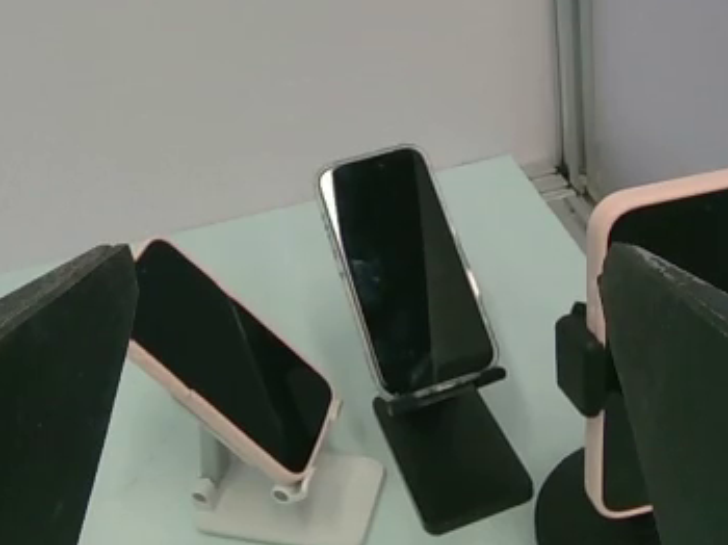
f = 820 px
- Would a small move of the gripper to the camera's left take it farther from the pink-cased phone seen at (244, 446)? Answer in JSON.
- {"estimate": "no"}
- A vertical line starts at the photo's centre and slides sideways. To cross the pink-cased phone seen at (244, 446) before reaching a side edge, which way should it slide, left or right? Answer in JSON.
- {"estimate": "left"}
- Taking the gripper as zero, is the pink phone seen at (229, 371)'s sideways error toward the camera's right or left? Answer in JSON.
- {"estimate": "left"}
